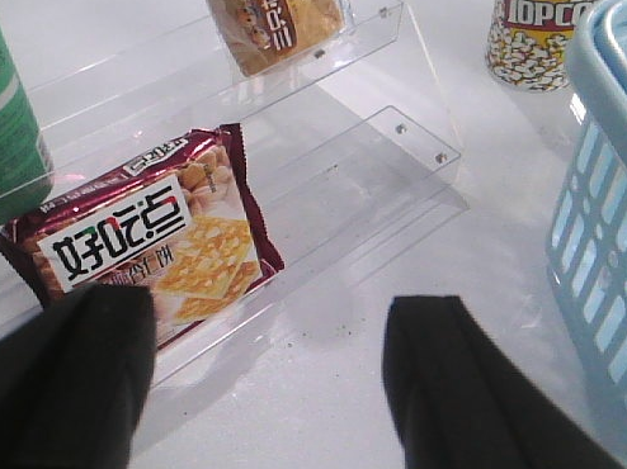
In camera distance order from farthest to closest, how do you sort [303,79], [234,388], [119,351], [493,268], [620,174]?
[493,268] → [303,79] → [234,388] → [620,174] → [119,351]

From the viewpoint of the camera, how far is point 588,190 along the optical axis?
370 millimetres

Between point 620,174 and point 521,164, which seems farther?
point 521,164

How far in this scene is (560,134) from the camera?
1.792 feet

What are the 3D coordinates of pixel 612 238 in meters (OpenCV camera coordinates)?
(0.161, 0.002, 0.350)

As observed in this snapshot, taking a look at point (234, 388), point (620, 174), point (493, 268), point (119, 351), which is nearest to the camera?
point (119, 351)

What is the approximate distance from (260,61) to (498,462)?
0.355m

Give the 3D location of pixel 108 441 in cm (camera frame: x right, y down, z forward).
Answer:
(-2.7, 2.7, 8.3)

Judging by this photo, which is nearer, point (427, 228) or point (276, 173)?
point (427, 228)

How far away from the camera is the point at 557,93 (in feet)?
1.900

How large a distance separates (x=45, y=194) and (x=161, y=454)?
16.5 centimetres

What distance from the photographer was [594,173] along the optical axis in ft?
1.183

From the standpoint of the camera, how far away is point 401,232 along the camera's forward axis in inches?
18.80

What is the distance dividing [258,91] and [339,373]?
0.189 metres

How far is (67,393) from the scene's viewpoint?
86mm

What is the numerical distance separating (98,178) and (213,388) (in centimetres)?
15.0

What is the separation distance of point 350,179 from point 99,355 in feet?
1.397

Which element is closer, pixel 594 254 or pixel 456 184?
pixel 594 254

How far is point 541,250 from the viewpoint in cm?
47.0

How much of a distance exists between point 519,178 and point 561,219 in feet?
0.333

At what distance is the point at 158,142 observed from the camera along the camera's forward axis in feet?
1.175

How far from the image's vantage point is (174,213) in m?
0.350

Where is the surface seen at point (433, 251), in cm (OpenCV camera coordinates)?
(8.8, 1.2, 46.7)
